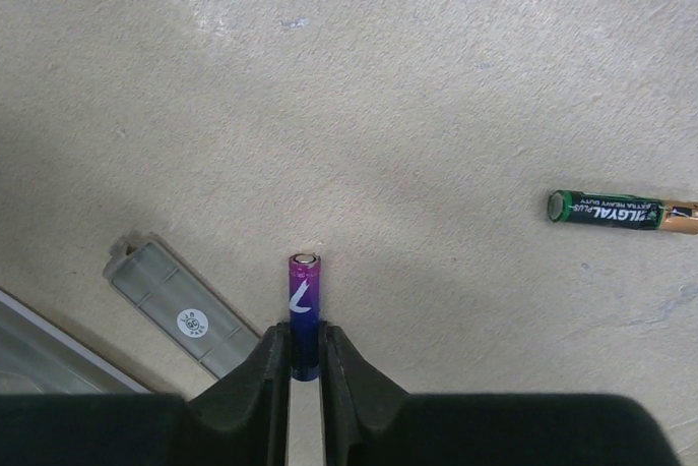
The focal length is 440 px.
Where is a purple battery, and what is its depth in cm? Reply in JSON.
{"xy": [305, 264], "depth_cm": 14.0}
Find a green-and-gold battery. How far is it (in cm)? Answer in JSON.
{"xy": [600, 209], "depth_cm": 12.6}
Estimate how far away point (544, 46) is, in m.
0.12
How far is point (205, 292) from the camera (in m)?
0.15
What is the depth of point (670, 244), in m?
0.14
